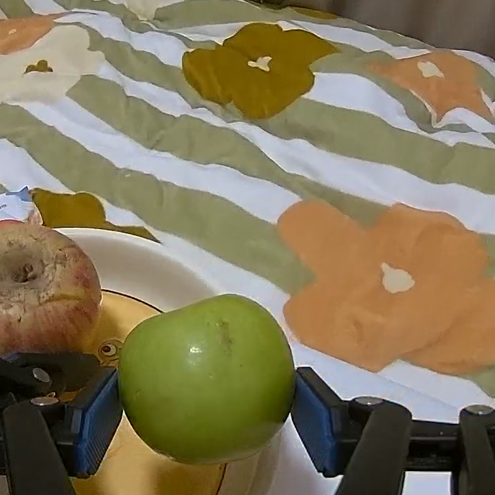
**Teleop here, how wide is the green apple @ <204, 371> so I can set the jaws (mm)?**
About 46 mm.

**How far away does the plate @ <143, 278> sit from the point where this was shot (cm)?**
That's 25.7 cm.

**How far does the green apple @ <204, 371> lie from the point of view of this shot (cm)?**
The green apple @ <204, 371> sits about 11.9 cm away.

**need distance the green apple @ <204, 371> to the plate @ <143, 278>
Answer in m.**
roughly 0.142 m

